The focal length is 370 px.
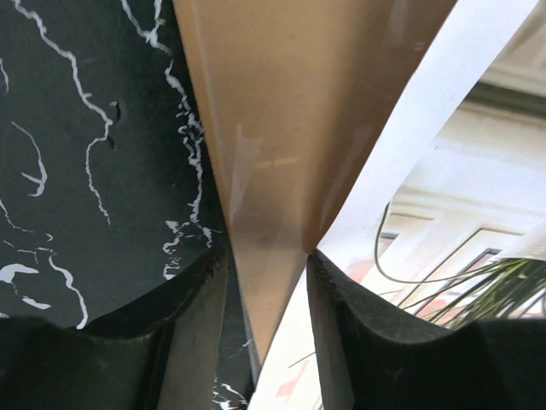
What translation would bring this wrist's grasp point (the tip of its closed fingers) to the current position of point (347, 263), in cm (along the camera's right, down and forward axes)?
(3.6, 0.7, 1.5)

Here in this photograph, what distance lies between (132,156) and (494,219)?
0.478 ft

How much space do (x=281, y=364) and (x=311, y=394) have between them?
0.174 feet

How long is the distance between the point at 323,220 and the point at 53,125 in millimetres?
98

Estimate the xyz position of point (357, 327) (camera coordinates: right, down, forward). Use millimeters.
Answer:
(16, 23, 70)

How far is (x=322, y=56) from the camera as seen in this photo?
0.348ft

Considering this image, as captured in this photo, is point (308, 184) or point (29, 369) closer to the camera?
point (29, 369)

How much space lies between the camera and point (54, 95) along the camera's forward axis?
0.347 feet

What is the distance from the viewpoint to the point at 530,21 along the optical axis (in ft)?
0.350

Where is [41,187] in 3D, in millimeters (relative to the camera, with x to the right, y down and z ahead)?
(-78, -6, 123)

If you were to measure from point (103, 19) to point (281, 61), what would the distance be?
49 millimetres

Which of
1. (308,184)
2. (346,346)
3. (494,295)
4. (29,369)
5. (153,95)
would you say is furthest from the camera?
(494,295)

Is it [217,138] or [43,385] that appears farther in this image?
[217,138]

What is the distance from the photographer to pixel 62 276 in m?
0.150

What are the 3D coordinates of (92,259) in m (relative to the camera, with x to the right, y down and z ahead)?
(-0.072, 0.022, 0.147)

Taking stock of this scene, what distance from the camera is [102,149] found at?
11.8cm

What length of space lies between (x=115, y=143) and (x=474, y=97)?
117 millimetres

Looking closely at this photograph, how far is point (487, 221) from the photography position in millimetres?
155

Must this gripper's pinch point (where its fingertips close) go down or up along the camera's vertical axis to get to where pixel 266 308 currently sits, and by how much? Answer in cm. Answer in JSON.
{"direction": "down", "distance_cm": 3.2}

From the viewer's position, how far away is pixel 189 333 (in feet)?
0.267

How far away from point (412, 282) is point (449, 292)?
0.025 m

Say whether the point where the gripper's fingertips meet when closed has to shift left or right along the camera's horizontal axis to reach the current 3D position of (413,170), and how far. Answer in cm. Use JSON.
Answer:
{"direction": "right", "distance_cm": 5.4}

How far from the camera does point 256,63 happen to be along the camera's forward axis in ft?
0.347

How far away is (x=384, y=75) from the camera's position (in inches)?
4.40

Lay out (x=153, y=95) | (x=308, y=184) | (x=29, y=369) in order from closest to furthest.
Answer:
(x=29, y=369) → (x=153, y=95) → (x=308, y=184)

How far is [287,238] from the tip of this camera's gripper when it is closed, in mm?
11

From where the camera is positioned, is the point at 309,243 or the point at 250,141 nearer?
the point at 250,141
